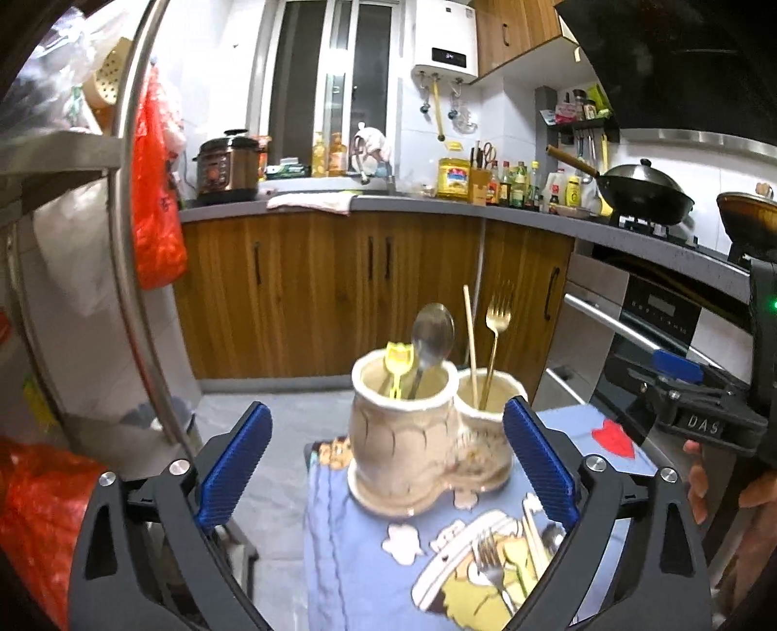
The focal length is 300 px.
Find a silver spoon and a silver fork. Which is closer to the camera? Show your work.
Silver spoon: at (432, 327), depth ≈ 24.2 cm
Silver fork: at (489, 566), depth ≈ 19.5 cm
Compare the depths: 19.5 < 24.2
Closer: silver fork
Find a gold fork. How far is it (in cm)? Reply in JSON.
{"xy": [500, 309], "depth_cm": 31.2}
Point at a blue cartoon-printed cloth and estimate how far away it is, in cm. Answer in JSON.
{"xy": [376, 572], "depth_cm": 19.3}
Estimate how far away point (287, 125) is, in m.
1.338
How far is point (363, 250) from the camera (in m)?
1.022
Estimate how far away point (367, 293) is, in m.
1.088
